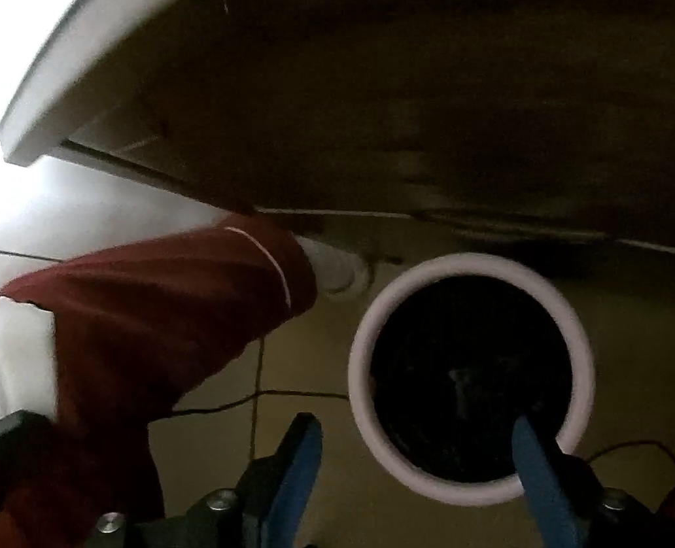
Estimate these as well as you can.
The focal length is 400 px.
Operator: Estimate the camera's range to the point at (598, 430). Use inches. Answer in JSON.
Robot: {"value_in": 14.8}
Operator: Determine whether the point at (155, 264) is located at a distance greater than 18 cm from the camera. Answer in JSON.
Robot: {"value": true}
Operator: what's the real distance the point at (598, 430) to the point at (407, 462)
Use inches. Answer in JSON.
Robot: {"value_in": 11.0}
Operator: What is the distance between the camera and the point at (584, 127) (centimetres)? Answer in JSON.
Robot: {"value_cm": 8.3}
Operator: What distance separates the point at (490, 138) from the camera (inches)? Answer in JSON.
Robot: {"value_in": 4.3}
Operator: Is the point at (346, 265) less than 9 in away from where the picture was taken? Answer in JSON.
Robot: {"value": false}
